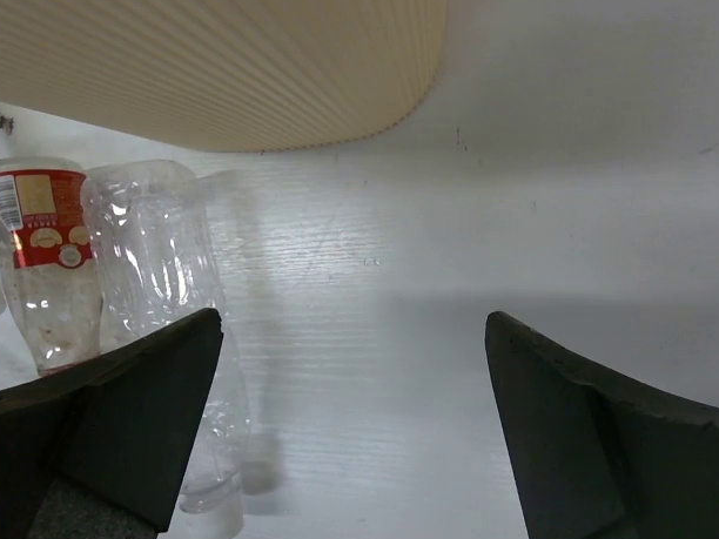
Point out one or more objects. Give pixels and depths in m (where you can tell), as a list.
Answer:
- clear bottle [160,277]
- bin [219,54]: 0.134 m
- red-label bottle [40,260]: 0.264 m

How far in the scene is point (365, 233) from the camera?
264 millimetres

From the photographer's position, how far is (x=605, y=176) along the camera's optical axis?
0.766 ft

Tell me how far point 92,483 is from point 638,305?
0.795 ft

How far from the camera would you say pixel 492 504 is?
0.825 ft

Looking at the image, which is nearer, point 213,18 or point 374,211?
point 213,18

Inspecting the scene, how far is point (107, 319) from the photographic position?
0.290m

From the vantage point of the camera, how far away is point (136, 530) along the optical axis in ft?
0.325

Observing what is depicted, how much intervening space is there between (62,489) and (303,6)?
117 millimetres

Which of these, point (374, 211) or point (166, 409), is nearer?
point (166, 409)

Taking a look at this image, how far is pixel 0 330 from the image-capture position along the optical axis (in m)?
0.329

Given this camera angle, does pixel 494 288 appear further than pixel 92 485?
Yes

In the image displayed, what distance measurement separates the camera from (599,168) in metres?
0.234

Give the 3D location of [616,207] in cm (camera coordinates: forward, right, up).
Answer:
(23.3, 13.2, 3.2)

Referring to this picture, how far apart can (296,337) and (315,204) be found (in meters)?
0.079

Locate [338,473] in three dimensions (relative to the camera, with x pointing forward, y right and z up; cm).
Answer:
(27.2, -1.2, -12.0)

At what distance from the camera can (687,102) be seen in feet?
0.733

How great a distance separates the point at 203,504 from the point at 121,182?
0.590ft
